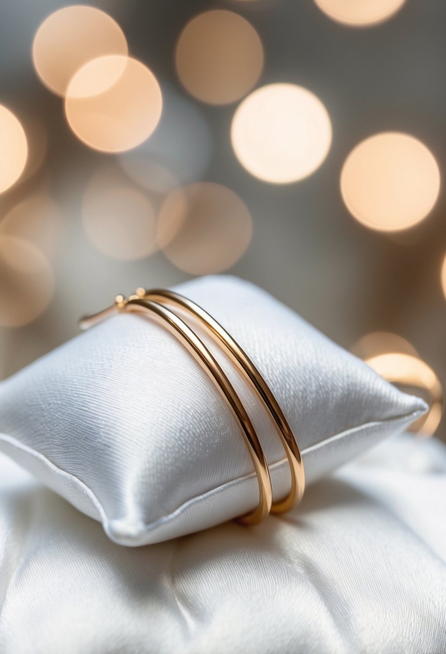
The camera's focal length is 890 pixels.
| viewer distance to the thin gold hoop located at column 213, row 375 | 18.8 centimeters |
